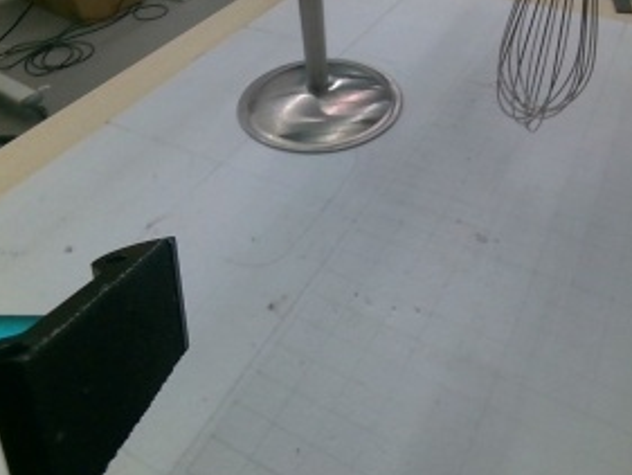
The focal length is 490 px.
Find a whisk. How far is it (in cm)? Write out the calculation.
Position in the image: (549, 41)
Edge pixels: (500, 46), (594, 46)
Size in pixels = 594 - 500 = 94 px
Physical size ≈ 10.0 cm
Depth = focal length · physical size / size in pixels = 490 · 10.0 / 94 = 52.1 cm
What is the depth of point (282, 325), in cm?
29.5
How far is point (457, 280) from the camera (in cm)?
31.4
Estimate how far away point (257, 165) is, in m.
0.392
